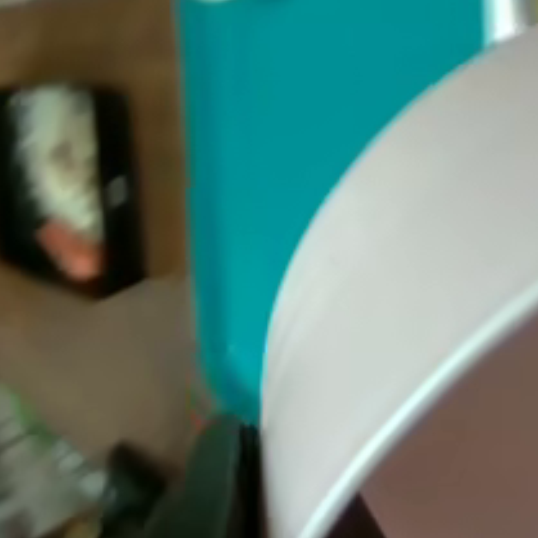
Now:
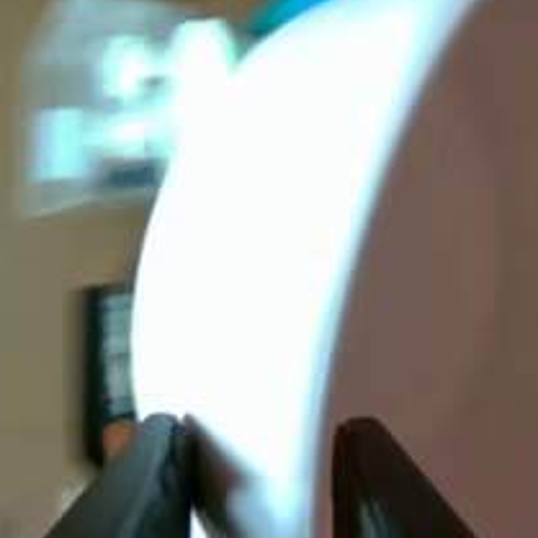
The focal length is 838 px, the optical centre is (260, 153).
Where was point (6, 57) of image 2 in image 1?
out of view
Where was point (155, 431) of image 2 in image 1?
on the gripper
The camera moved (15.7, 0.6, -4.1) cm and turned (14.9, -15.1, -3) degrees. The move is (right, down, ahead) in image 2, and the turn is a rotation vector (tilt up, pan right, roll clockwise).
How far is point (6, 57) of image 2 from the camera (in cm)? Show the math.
Match in image 1: out of view, so can't triangulate
Depth by eye: about 112.2 cm
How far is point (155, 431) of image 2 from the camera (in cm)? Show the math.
Match in image 1: it moves with the camera, so can't triangulate
Depth by eye: about 8.6 cm
